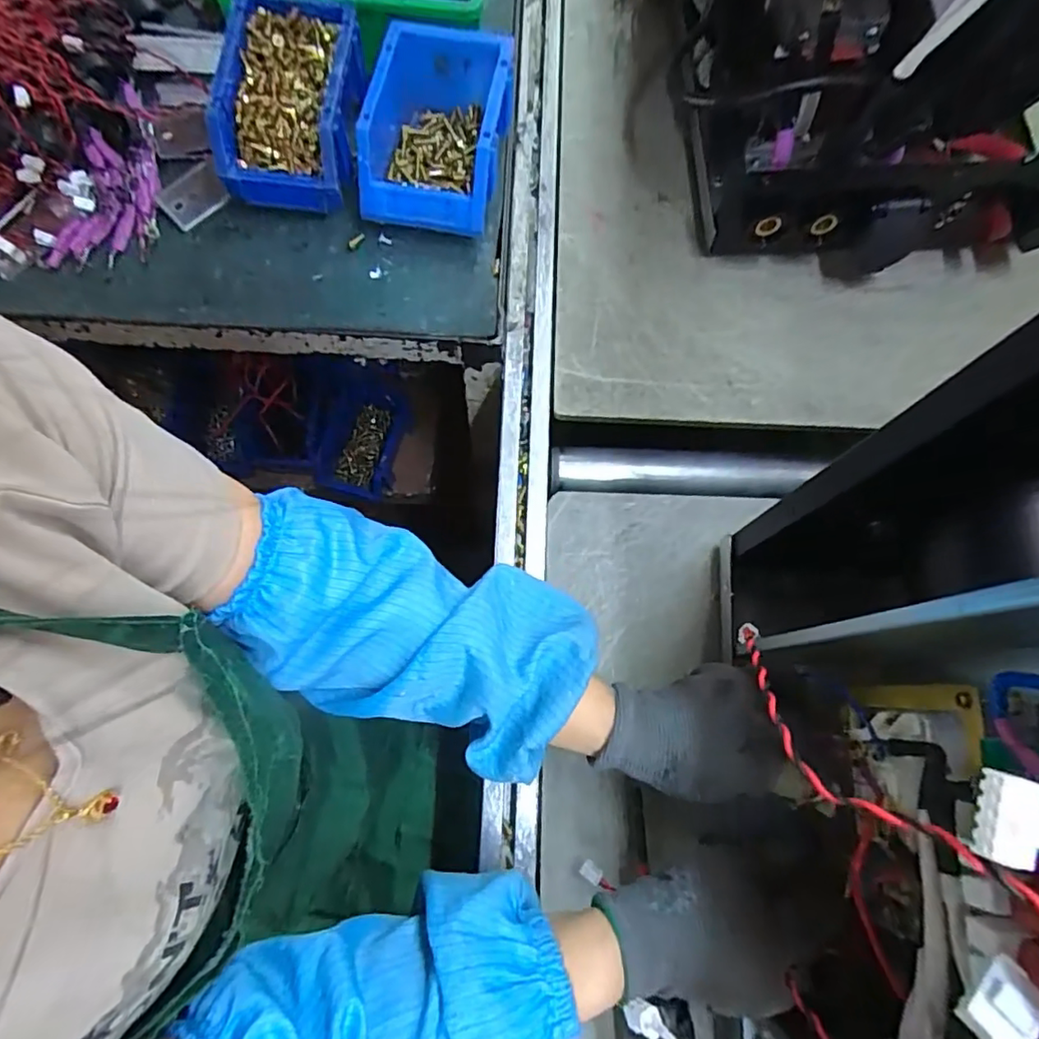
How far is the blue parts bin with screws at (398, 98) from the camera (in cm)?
48.9
